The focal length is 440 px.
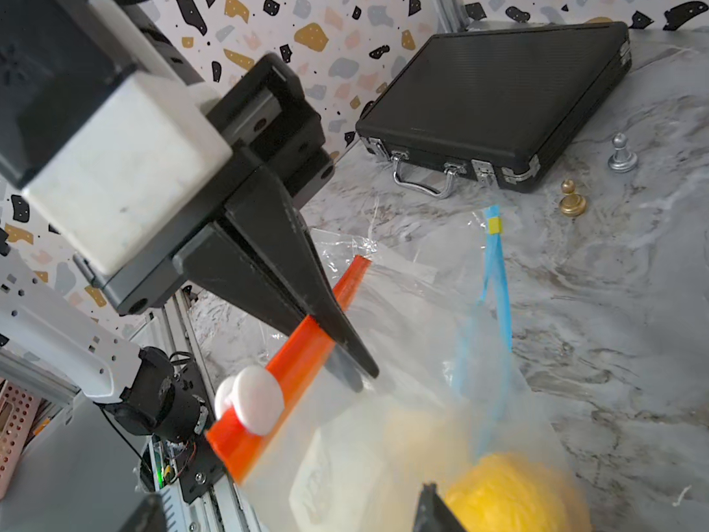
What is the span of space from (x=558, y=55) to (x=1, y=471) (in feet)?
3.52

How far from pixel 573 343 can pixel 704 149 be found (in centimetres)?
23.1

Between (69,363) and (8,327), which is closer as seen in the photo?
(8,327)

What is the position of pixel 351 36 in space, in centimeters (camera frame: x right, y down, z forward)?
(-1.1, -39.0, 80.3)

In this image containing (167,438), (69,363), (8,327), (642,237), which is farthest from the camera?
(167,438)

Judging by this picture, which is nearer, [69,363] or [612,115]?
[69,363]

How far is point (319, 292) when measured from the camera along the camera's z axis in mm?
150

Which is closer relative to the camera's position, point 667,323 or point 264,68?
point 264,68

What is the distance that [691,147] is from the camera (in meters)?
0.49

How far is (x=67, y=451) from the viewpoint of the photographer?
0.70 m

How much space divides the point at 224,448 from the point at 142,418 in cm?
43.3

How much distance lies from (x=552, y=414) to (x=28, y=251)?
0.79 meters

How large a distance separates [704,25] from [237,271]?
68.4 centimetres

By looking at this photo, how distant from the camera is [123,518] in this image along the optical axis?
55.5 centimetres

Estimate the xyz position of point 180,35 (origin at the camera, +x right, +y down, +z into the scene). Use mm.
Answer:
(-282, -344, 665)

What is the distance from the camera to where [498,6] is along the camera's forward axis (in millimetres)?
795

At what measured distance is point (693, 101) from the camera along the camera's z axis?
0.52 m

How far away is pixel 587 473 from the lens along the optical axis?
36.9 centimetres

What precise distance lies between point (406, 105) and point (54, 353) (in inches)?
21.72

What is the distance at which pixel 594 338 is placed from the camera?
1.392 feet

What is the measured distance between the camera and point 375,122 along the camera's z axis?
682mm

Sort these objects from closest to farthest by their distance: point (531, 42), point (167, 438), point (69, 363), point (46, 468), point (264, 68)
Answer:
1. point (264, 68)
2. point (69, 363)
3. point (167, 438)
4. point (531, 42)
5. point (46, 468)

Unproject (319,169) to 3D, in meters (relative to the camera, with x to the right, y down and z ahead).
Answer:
(-0.015, -0.035, 0.170)
